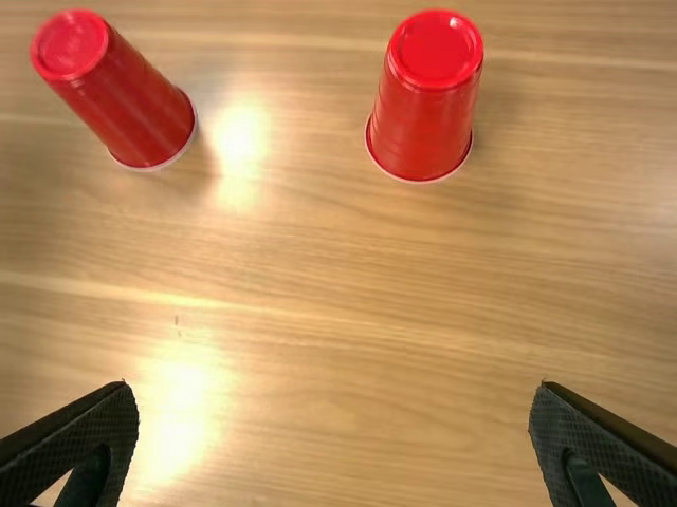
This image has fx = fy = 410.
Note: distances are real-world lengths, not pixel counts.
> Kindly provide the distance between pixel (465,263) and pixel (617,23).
0.280 m
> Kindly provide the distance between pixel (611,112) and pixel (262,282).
0.350 m
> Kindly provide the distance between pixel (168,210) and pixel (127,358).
0.139 m
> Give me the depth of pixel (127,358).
0.359 m
